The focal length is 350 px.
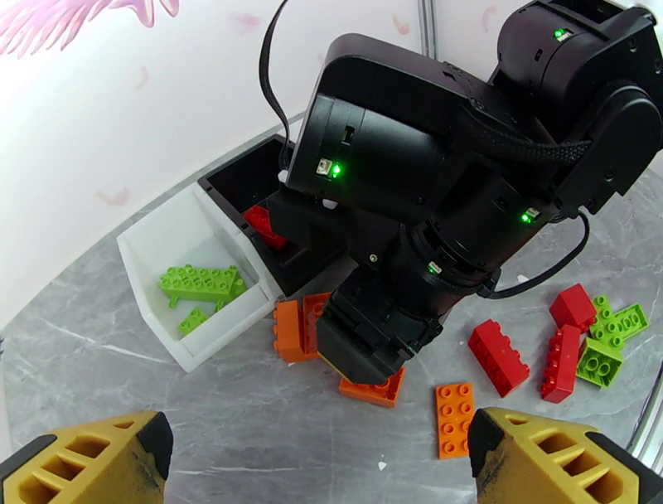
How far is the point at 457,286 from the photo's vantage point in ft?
0.560

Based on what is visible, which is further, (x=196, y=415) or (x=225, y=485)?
(x=196, y=415)

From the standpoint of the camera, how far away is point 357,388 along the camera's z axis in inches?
10.61

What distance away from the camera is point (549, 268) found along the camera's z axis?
320 mm

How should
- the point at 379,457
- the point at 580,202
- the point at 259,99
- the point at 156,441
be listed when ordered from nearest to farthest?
the point at 156,441 < the point at 580,202 < the point at 379,457 < the point at 259,99

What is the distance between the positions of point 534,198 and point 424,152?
50 mm

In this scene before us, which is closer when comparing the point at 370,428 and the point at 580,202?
the point at 580,202

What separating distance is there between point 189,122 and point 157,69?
116 mm

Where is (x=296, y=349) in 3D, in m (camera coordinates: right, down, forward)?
(-0.022, 0.075, 0.296)

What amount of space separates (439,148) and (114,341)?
1.354ft

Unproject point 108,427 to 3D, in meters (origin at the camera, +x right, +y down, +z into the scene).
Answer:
(-0.057, 0.044, 0.071)

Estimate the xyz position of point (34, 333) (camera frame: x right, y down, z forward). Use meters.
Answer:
(-0.464, 0.114, 0.398)

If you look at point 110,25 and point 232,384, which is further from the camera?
point 110,25

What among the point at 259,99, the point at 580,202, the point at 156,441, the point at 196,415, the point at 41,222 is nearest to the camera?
the point at 156,441

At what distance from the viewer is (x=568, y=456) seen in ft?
0.179

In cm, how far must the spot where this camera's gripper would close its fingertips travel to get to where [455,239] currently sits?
10.2

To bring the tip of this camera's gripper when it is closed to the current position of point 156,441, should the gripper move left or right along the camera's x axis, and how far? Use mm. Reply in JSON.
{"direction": "left", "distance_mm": 49}

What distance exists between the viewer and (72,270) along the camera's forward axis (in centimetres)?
46.7

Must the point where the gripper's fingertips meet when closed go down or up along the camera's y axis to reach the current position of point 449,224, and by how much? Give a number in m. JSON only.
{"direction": "up", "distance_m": 0.066}

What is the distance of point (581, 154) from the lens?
0.277ft

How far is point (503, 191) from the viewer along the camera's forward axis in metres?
0.122

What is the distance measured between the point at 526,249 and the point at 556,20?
0.308 meters

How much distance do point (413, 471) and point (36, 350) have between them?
53.4cm

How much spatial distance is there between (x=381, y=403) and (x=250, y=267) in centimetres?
17.6

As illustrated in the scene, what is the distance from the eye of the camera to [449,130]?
0.373 ft

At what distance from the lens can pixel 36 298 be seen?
1.466ft

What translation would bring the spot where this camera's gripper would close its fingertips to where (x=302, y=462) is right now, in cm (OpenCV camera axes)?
(-1.9, 11.9, 16.6)
